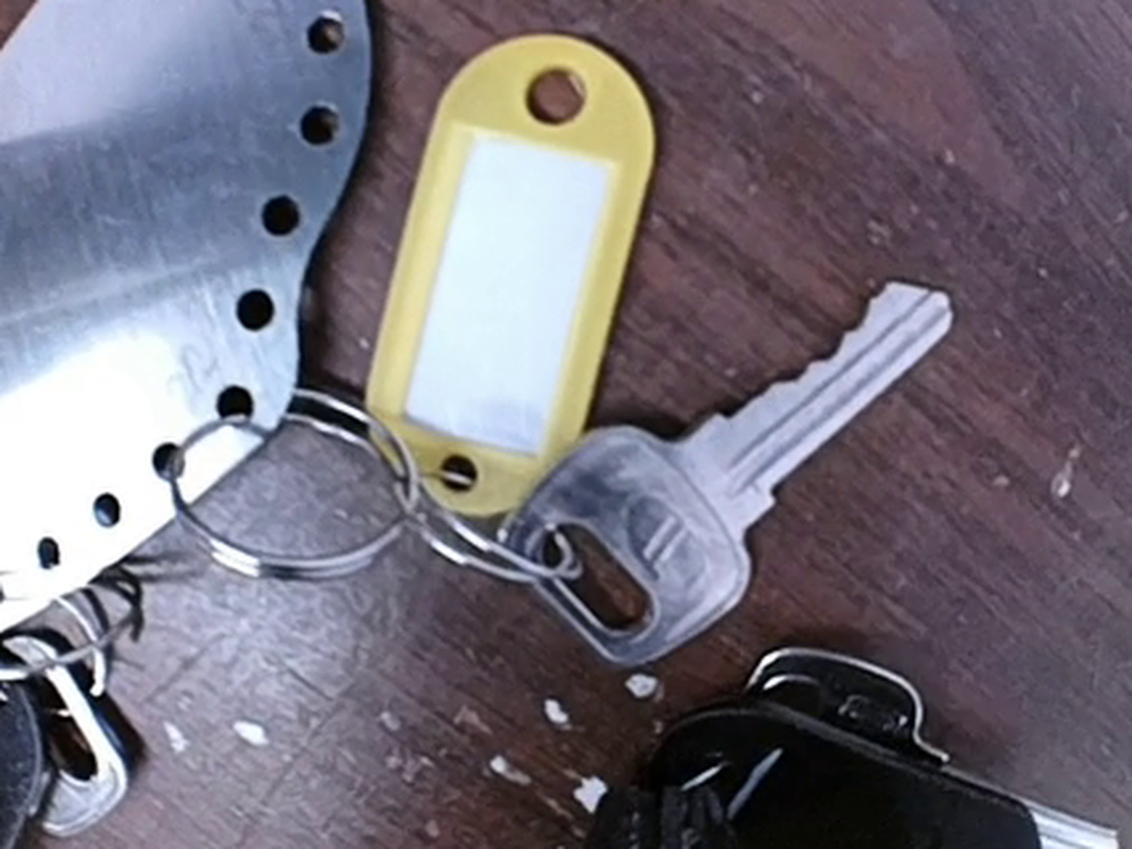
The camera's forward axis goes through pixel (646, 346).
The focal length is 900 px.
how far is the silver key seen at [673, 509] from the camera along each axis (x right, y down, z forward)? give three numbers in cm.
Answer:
0.3, 1.7, 9.0
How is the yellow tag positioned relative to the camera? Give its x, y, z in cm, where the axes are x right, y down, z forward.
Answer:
-1.2, -1.4, 8.7
